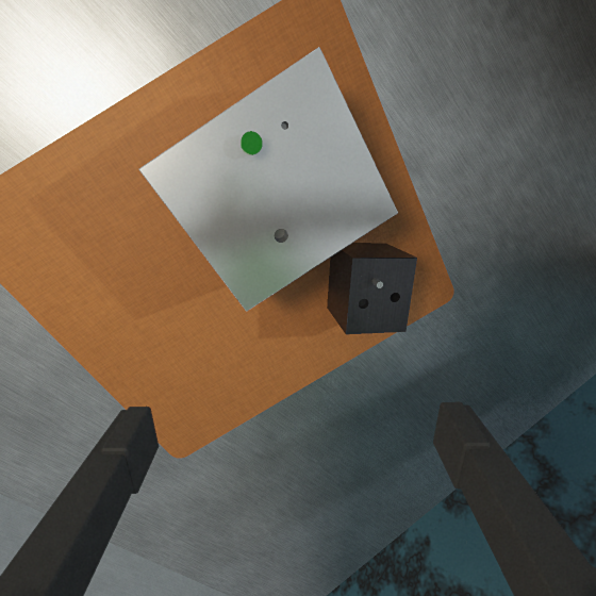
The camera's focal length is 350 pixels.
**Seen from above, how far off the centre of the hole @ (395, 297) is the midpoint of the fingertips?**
About 106 millimetres.

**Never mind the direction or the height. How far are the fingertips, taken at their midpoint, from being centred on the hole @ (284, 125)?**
About 95 millimetres.

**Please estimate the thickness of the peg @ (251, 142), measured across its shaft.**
About 12 millimetres.

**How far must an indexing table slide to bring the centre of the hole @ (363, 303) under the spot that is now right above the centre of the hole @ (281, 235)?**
About 85 millimetres.

